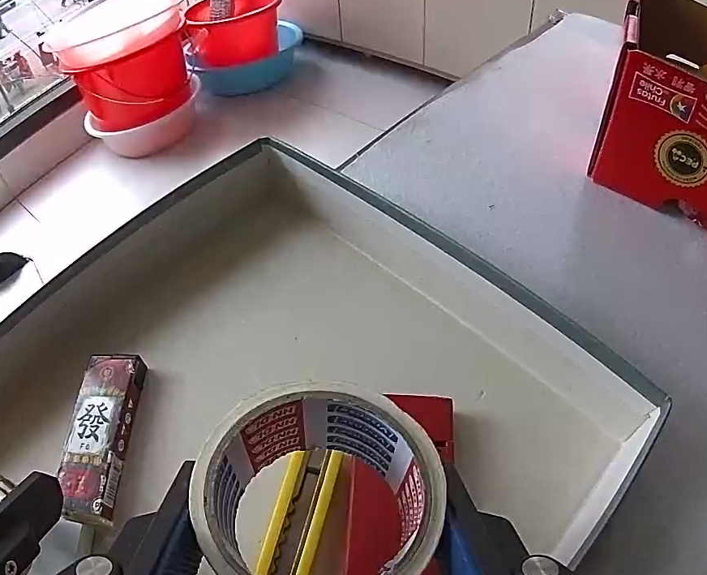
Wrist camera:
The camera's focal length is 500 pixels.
Going straight from the white tape roll at pixel (318, 502) to the grey speckled counter at pixel (580, 245) covers one hundred seventy-six millimetres.
The camera depth at the grey speckled counter at pixel (580, 245) is two hundred thirty-two millimetres.
The camera is separated from the white tape roll at pixel (318, 502) by one hundred forty-six millimetres.
Point (602, 384) appears at a camera distance of one hundred fifty-nine millimetres.
Of point (469, 480) and point (150, 16), the camera is closer to point (469, 480).
The Euclidean distance from point (469, 480) to point (150, 16) measures one thousand one hundred forty-eight millimetres.
Looking through the camera, point (606, 271) is about two hundred twenty-two millimetres away.
The estimated depth of point (688, 565) from the camera is one hundred thirty-five millimetres.
